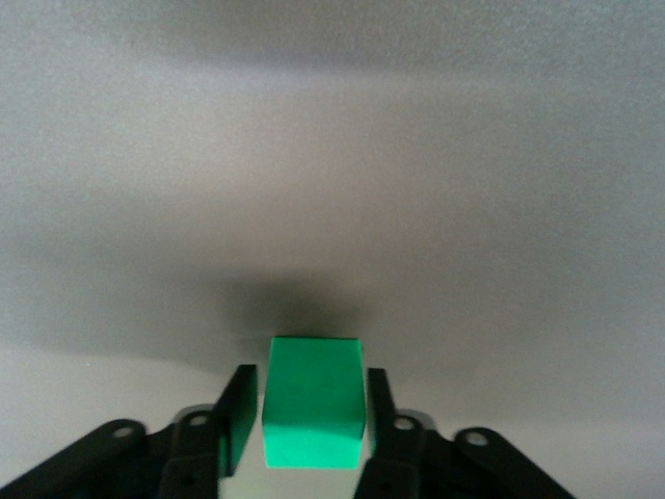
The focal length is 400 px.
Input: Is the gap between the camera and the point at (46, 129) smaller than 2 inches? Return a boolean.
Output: False
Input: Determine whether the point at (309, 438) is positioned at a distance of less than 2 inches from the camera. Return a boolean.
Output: False
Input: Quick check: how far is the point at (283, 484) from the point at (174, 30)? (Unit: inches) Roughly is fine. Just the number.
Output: 8
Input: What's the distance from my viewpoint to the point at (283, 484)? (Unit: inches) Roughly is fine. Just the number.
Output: 8
